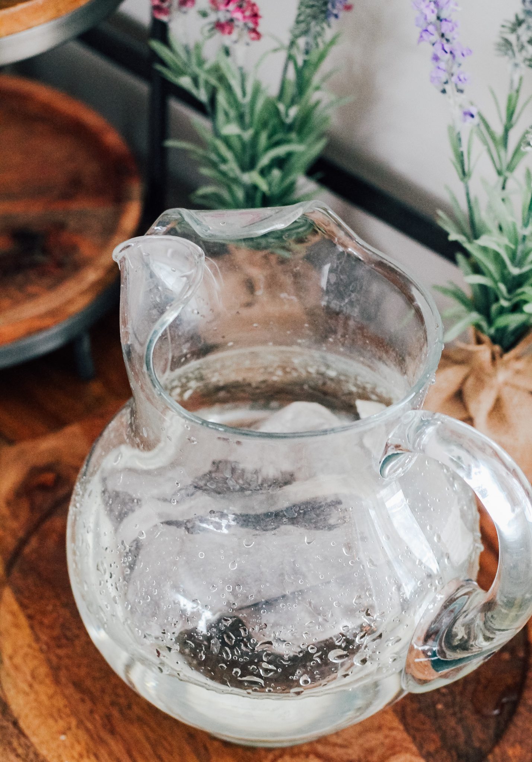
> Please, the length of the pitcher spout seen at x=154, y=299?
6 cm
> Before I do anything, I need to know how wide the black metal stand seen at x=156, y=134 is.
1 cm
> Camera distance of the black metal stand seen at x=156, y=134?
79 cm
